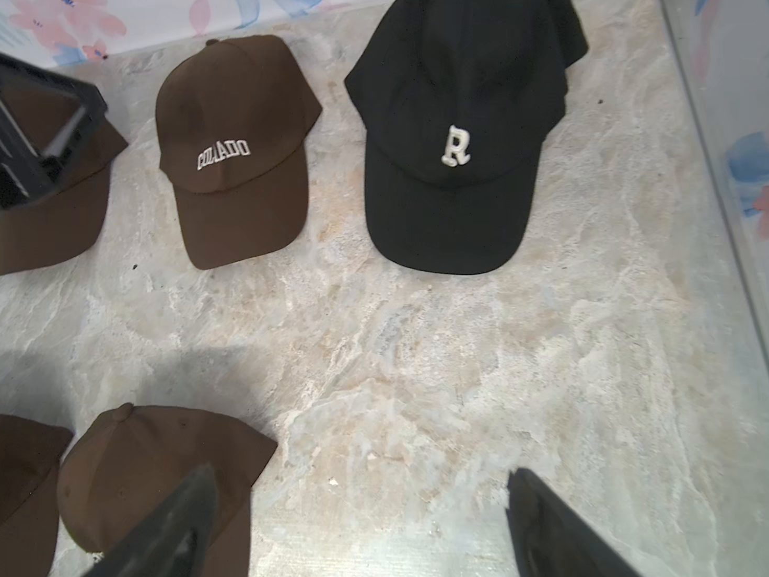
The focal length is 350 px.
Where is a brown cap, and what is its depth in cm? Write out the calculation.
Location: (237, 106)
Edges: (160, 168), (311, 127)
Size in pixels = √((311 - 160)² + (168 - 127)²) = 156 px
Real size ≈ 18.0 cm
Distance from the camera = focal length · real size / size in pixels = 350 · 18.0 / 156 = 40.4 cm
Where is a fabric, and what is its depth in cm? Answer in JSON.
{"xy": [143, 446], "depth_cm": 27.3}
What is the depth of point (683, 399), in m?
0.30
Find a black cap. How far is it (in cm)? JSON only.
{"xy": [457, 80], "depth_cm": 28.4}
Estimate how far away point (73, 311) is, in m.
0.42
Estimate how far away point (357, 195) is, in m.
0.40
